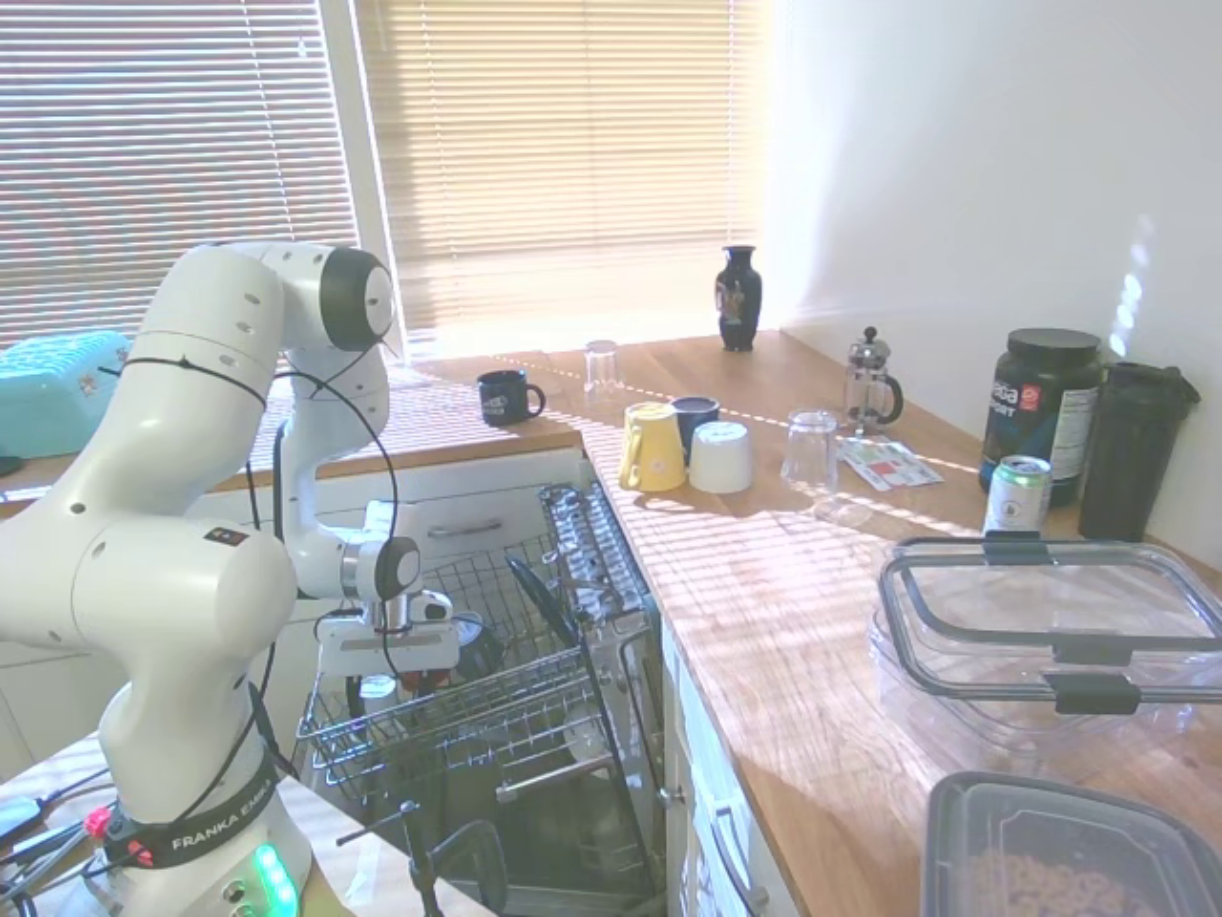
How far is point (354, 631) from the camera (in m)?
1.068
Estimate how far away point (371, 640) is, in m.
1.081
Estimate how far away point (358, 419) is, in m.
0.864
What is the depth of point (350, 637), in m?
1.068
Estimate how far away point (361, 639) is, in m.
1.076
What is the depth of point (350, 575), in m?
0.960
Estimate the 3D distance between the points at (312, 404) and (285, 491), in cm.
14.2
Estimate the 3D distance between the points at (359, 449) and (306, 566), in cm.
18.7
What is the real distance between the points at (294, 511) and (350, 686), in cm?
29.9
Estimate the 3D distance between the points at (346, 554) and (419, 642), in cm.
21.2
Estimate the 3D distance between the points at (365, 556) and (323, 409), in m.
0.214
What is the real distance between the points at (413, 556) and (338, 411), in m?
0.255
